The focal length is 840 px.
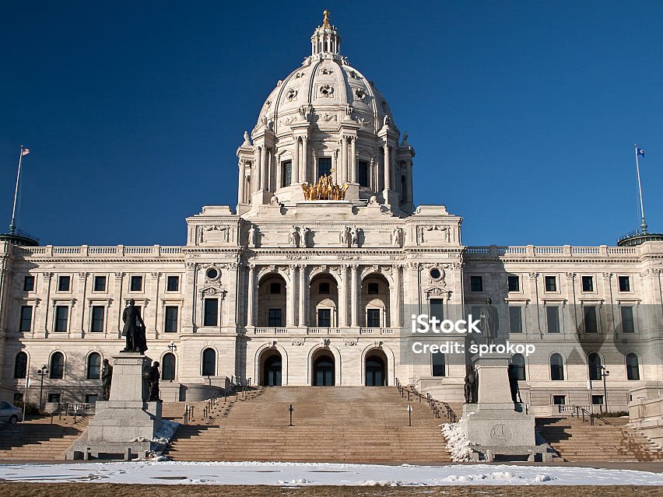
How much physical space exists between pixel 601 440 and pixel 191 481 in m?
22.8

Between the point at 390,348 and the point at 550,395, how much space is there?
586 inches

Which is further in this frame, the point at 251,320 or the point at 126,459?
the point at 251,320

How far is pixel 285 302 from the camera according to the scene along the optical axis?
76.8 metres

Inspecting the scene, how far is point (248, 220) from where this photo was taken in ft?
248

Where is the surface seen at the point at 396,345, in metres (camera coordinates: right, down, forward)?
(5.59, 8.37, 72.22)

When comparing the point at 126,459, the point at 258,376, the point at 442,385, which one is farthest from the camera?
the point at 258,376

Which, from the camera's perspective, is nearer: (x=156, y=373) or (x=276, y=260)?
(x=156, y=373)

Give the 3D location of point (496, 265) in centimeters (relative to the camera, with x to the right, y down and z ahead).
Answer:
(1534, 160, 7837)

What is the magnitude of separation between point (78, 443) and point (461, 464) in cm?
1650

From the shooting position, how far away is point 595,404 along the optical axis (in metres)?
69.7

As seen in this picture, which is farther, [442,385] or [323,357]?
[323,357]

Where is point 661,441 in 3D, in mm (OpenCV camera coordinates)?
(14842, 8673, 37880)

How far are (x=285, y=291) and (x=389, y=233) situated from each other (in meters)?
11.0

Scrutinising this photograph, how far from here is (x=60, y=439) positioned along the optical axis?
3976 centimetres

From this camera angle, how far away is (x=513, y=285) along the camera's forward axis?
7839 centimetres

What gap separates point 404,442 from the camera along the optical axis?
128 feet

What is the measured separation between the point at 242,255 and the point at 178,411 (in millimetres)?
24282

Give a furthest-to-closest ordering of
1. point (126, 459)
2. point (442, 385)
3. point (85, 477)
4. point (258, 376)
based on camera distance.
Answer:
1. point (258, 376)
2. point (442, 385)
3. point (126, 459)
4. point (85, 477)

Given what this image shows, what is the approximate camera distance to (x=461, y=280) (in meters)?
73.1

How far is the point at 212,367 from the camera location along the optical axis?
7136 centimetres

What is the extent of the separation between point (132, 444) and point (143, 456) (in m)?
1.25

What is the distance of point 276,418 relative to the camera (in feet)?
159
